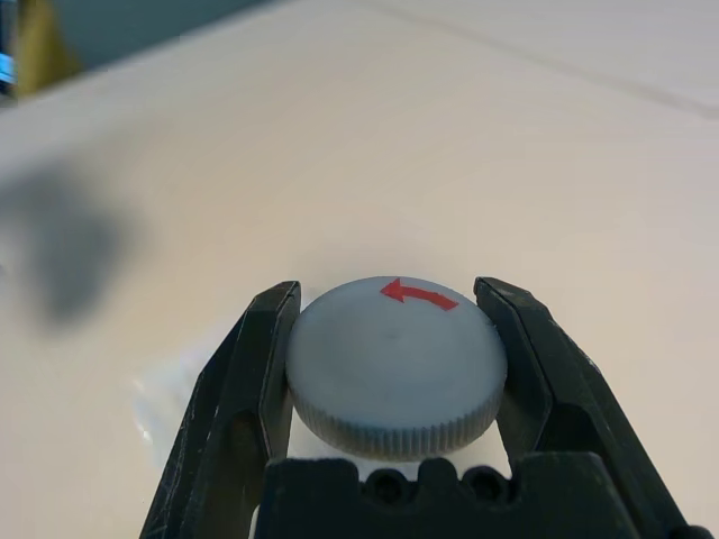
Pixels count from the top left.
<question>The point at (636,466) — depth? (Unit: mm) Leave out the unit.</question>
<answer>68</answer>
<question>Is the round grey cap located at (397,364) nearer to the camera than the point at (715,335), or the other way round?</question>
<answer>round grey cap located at (397,364)</answer>
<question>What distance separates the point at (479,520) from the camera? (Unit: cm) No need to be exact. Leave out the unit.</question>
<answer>6</answer>
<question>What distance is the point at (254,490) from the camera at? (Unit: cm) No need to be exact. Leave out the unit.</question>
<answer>8</answer>
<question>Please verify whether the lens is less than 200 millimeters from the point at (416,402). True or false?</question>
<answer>True</answer>
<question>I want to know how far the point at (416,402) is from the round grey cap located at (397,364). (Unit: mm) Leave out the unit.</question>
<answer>10</answer>
